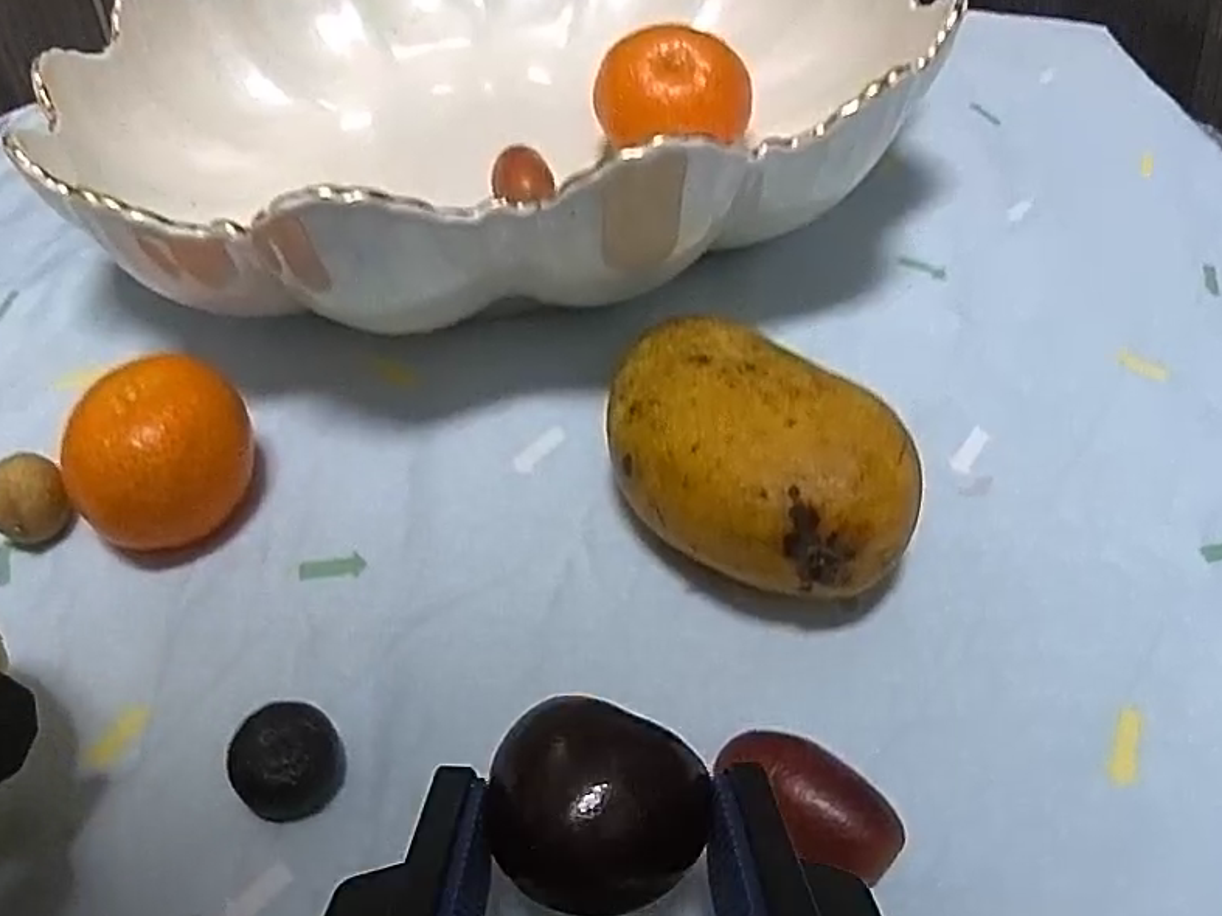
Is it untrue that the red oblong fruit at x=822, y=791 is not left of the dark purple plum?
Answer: no
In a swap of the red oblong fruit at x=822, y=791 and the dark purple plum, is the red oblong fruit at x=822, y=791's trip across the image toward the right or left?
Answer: left
